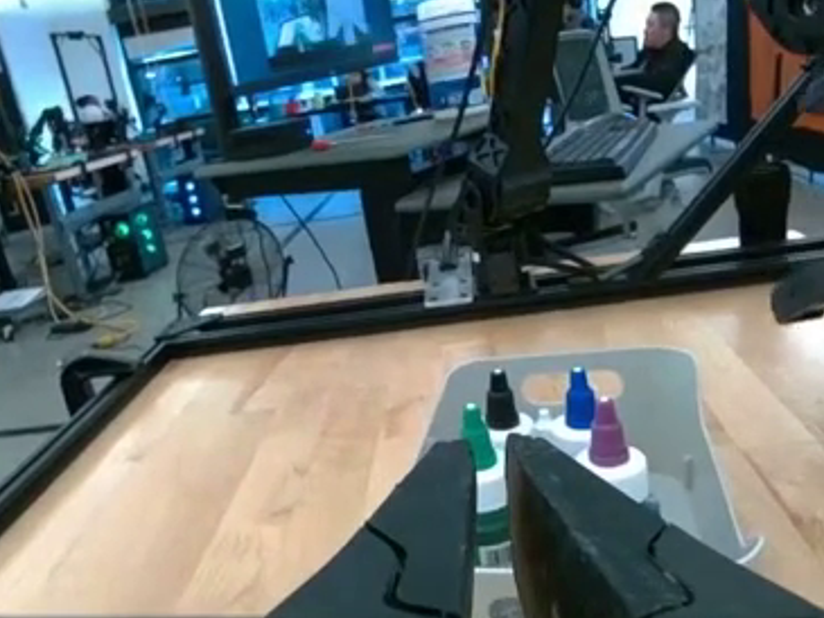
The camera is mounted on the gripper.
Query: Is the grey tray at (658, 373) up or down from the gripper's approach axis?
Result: down
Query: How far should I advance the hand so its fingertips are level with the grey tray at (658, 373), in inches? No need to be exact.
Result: 11 inches
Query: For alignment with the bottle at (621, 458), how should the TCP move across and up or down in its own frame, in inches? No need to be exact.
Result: 3 inches to the right; 4 inches down
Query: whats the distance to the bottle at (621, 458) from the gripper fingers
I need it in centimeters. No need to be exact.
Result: 19 centimeters
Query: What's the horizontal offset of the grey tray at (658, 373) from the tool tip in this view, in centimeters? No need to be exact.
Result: 13 centimeters to the right
